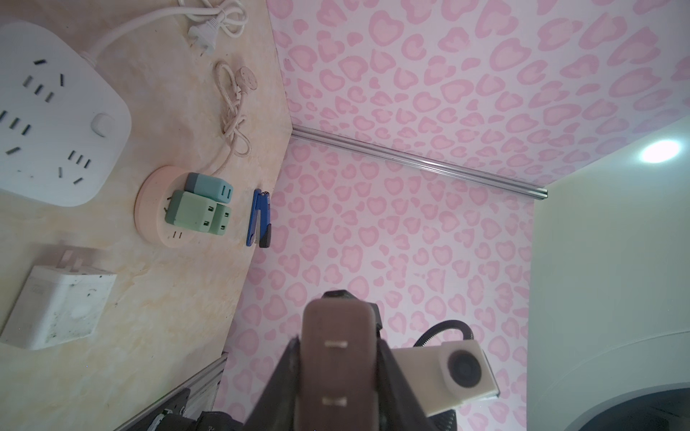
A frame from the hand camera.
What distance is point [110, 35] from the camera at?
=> About 210 mm.
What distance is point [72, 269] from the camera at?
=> About 208 mm.
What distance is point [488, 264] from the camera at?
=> About 840 mm.
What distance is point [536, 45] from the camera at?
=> About 474 mm.
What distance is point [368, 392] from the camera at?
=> About 77 mm.
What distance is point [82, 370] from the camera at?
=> About 265 mm.
